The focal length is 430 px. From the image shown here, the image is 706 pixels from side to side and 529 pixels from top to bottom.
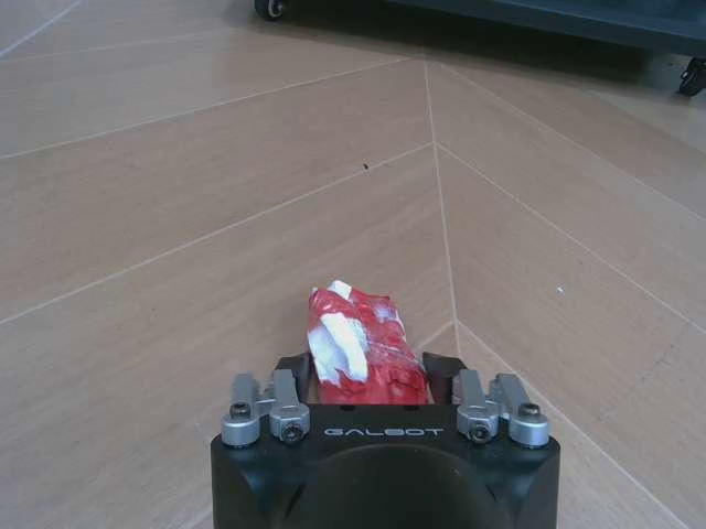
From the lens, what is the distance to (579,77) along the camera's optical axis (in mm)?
525

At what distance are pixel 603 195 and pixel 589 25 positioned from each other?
8.32 inches

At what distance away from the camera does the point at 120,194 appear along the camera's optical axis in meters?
0.281

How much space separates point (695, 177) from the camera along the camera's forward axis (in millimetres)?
410

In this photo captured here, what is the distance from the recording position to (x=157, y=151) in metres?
0.316

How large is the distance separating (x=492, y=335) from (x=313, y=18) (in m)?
0.457

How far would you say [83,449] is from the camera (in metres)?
0.179

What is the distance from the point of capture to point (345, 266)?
269 millimetres

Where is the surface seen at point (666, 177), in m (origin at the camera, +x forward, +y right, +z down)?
(0.401, 0.300, -0.085)

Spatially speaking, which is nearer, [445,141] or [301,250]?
[301,250]

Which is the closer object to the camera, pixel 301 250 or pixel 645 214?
pixel 301 250

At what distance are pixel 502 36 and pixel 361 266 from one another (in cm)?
46.9

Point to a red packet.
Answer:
[363,355]

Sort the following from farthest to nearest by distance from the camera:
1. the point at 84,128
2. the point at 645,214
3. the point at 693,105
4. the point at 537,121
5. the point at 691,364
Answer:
the point at 693,105
the point at 537,121
the point at 645,214
the point at 84,128
the point at 691,364

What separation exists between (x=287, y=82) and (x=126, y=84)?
0.142m

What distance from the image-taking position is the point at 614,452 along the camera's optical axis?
0.692ft

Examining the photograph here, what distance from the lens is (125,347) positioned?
0.693 ft

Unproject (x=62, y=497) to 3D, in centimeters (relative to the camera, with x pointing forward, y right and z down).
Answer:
(16.7, -11.1, 9.0)
